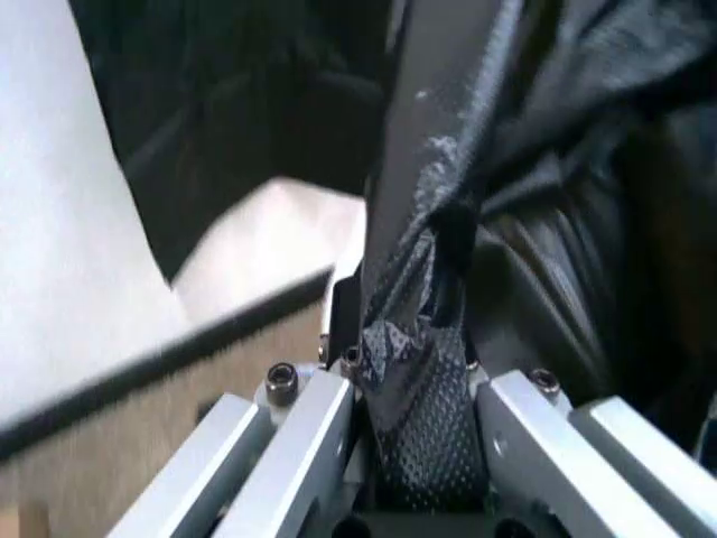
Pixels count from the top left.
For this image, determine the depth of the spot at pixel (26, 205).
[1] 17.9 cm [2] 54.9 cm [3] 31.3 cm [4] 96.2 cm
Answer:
[3]
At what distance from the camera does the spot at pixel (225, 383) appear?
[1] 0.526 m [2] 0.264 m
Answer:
[1]
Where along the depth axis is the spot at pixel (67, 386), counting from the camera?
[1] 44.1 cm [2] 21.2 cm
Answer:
[1]
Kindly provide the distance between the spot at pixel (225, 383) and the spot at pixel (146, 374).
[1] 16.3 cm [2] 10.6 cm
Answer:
[2]
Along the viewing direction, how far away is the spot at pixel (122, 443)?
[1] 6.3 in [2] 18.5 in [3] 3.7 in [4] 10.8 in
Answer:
[2]
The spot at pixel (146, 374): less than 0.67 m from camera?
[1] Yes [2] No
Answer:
[1]
